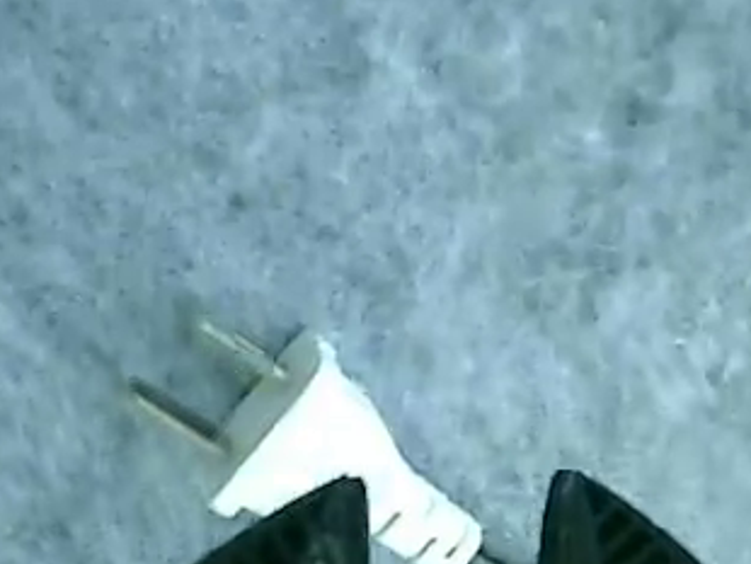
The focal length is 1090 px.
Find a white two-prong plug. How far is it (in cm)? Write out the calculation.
Pixel: (308, 429)
Opposite edges: (253, 511), (376, 409)
Apparent size = sqrt((376 - 253)**2 + (511 - 409)**2) = 160 px
Actual size ~ 2.3 cm
Distance from the camera = focal length * actual size / apparent size = 1090 * 2.3 / 160 = 15.7 cm
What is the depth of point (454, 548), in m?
0.15
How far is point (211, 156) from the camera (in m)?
0.14
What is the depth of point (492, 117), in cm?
13.2
